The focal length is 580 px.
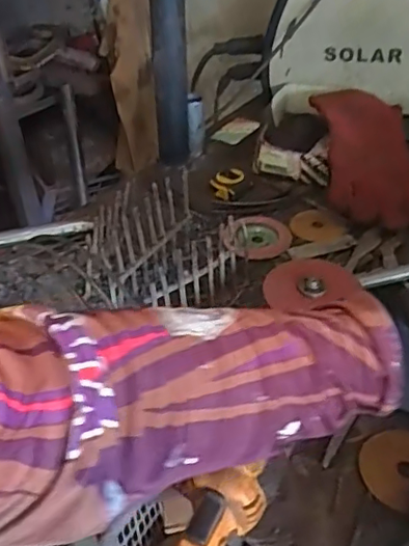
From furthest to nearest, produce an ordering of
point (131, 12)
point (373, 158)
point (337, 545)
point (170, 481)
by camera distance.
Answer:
1. point (131, 12)
2. point (373, 158)
3. point (337, 545)
4. point (170, 481)

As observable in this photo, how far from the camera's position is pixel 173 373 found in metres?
0.322

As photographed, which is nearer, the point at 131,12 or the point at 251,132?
the point at 251,132

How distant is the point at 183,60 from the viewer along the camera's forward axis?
2.932ft

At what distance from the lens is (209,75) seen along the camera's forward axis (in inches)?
49.16

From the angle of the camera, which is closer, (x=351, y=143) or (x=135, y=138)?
(x=351, y=143)

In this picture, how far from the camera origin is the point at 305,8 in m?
1.000

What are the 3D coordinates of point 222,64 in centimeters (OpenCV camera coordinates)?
(4.0, -45.0, 121.7)

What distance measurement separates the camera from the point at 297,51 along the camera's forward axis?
103.4 cm

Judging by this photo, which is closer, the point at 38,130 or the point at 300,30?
the point at 300,30

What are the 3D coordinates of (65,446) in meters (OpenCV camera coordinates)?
(-0.062, 0.078, 0.271)

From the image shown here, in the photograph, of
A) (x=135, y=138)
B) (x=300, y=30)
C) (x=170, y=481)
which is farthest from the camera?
(x=135, y=138)

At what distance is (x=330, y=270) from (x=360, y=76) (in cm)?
58.5

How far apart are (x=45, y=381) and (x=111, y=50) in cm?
132.7

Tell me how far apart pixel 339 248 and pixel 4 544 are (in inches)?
22.51

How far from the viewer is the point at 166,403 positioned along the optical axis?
0.320 m

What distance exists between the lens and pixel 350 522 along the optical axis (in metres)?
0.489

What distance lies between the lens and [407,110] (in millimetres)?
1056

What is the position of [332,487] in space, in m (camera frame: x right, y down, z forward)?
(0.108, 0.180, 0.514)

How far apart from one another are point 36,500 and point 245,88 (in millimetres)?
1022

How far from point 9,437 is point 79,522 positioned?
0.093 meters

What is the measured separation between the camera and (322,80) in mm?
1056

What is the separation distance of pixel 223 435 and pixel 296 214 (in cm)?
55.4
